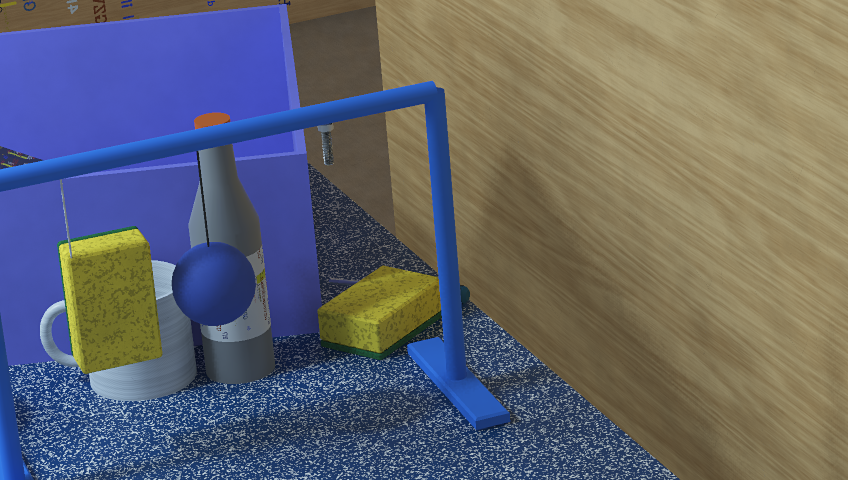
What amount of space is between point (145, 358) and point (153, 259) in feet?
0.69

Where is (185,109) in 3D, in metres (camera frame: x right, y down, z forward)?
(-0.237, -0.130, 2.822)

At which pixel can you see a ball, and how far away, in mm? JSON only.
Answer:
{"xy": [213, 283], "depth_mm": 2229}

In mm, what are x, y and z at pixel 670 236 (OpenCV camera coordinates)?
(238, -3, 2738)

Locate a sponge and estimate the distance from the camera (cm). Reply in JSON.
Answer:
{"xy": [110, 299], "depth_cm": 223.1}

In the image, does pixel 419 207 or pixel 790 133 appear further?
pixel 419 207

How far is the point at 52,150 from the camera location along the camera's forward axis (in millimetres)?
2827

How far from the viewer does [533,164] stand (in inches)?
118.45

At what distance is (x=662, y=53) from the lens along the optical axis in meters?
2.66

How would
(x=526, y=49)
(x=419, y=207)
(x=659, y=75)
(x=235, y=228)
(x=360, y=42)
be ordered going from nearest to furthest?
1. (x=235, y=228)
2. (x=659, y=75)
3. (x=526, y=49)
4. (x=419, y=207)
5. (x=360, y=42)

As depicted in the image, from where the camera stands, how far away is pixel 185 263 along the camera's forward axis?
2242mm

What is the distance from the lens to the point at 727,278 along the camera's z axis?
2.65 m

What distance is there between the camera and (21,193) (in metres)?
2.42

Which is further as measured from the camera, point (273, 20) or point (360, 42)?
point (360, 42)

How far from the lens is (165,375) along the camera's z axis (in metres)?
2.40

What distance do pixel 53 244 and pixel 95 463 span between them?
0.758 feet

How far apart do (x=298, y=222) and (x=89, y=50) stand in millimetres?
435

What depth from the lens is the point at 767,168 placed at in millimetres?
2521

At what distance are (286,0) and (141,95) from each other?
3.00 m
